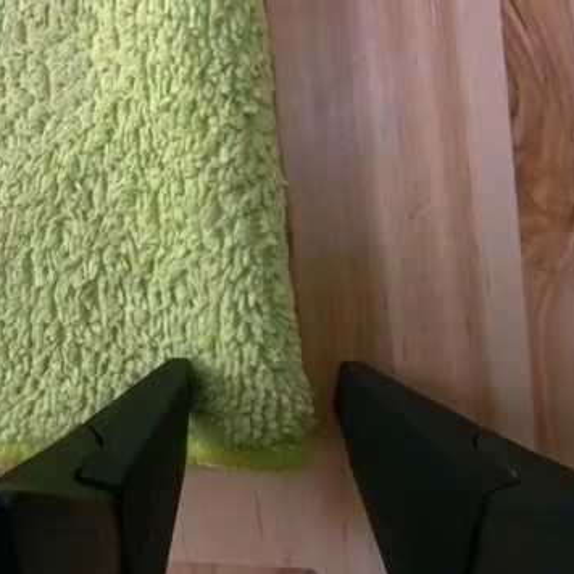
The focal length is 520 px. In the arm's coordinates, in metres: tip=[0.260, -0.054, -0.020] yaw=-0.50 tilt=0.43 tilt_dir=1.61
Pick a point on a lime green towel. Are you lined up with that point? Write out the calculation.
Lime green towel: at (0, 228)
Spot straight below the gripper: (276, 386)
Gap right in the image ≈ -0.064 m
Gap up in the image ≈ 0.036 m
Image right, in the arm's axes = (cos(yaw), sin(yaw)) = (cos(-0.50), sin(-0.50)) = (0.878, -0.479)
Image up, in the arm's axes = (-sin(yaw), cos(yaw)) = (0.479, 0.878)
Move = gap right × image right + gap up × image up = -0.064 × (0.878, -0.479) + 0.036 × (0.479, 0.878) = (-0.039, 0.062) m
New position = tip + move = (0.260, -0.054) + (-0.039, 0.062) = (0.221, 0.008) m
Length of the move = √((-0.039)² + 0.062²) = 0.073 m
Lined up (within 0.02 m)? 0.073 ≥ 0.02, so no
